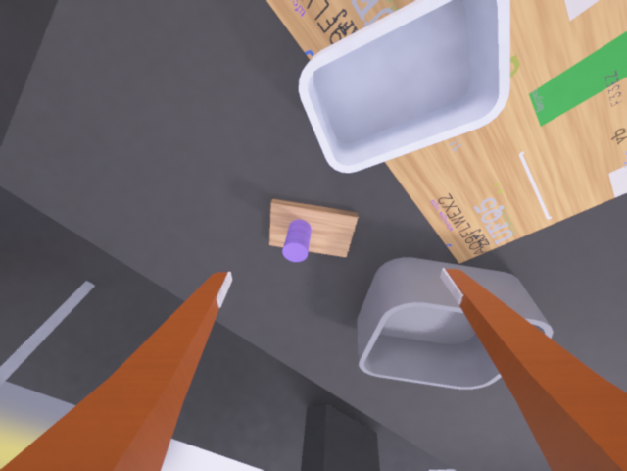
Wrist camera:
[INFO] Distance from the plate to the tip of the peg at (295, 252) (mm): 44
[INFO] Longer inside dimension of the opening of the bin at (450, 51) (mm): 120
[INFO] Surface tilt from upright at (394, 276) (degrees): 0
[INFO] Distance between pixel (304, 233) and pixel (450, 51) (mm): 207
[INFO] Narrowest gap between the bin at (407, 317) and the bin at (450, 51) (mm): 167
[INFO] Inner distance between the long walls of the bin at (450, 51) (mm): 74
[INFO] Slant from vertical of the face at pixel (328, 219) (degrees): 90
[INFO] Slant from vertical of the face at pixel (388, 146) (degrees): 1
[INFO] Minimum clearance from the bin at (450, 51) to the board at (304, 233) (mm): 75
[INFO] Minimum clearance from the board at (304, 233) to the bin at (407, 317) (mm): 54
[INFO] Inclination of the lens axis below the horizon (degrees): 51
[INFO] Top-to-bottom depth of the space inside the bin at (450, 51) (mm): 52
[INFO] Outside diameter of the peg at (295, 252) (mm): 28
